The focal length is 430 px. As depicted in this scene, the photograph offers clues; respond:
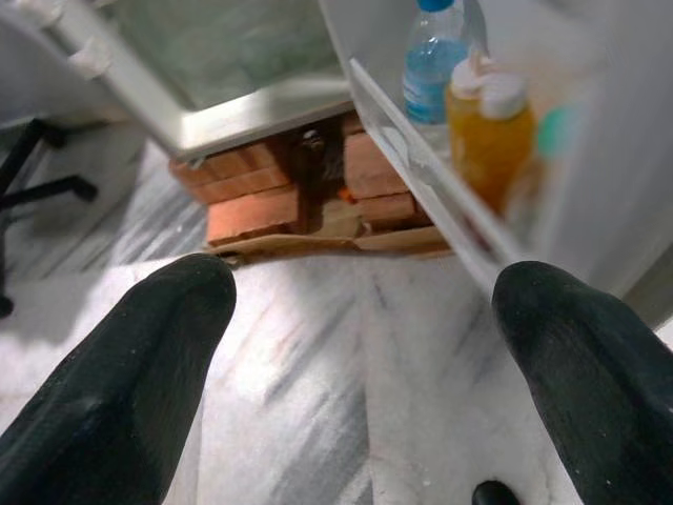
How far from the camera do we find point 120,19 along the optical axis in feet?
1.91

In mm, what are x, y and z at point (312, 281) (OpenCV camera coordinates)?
(-51, 57, 834)

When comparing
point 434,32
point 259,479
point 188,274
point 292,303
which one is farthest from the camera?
point 292,303

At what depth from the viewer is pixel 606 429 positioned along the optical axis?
0.211 ft

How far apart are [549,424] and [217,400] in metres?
0.80

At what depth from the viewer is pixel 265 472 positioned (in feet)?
2.34

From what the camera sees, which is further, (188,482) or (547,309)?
(188,482)

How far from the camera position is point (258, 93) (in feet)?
2.29

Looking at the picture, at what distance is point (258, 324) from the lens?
83.1 cm

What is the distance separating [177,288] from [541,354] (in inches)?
2.73

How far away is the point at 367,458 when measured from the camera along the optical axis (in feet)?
2.21

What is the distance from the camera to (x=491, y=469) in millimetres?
615

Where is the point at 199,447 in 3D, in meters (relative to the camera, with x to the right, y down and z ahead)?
(-0.250, 0.349, 0.766)

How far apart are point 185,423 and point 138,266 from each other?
100.0 centimetres

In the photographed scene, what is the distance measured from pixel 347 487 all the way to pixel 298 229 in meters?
0.45

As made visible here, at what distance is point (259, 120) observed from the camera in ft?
2.23

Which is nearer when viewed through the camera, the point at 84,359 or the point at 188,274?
the point at 84,359
